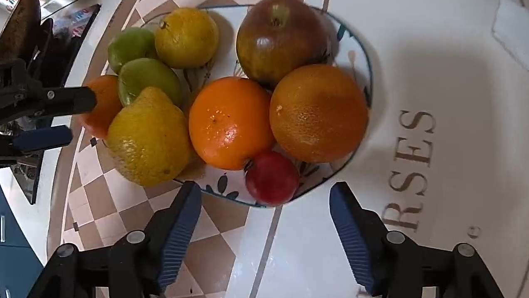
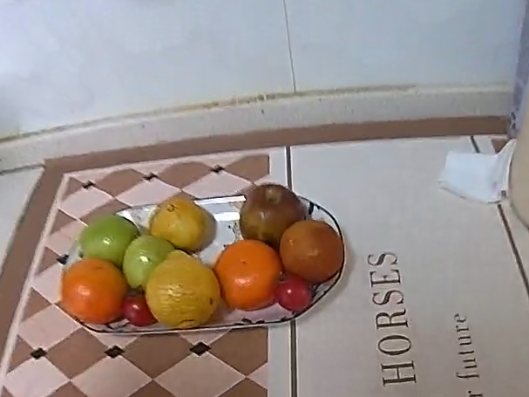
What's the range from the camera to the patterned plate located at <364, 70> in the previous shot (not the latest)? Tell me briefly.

Estimated at 16.5 cm.

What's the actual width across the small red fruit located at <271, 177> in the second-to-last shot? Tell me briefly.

3.1 cm, roughly.

